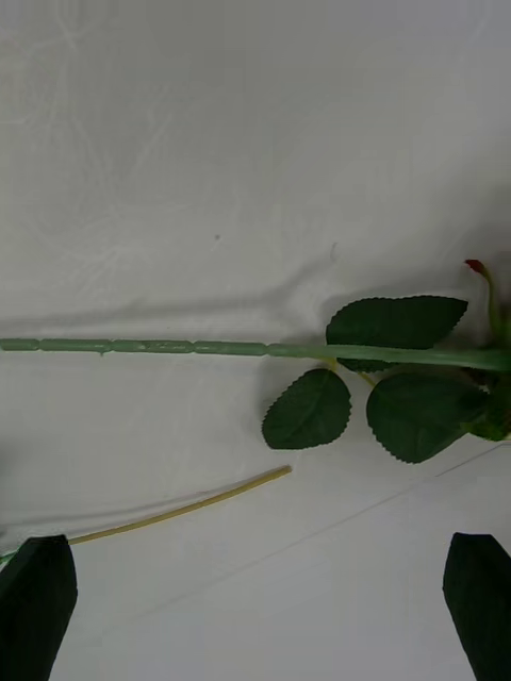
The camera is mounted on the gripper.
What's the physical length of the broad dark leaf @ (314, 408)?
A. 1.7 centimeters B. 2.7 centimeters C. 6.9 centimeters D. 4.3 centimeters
D
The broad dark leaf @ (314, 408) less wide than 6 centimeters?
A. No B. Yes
B
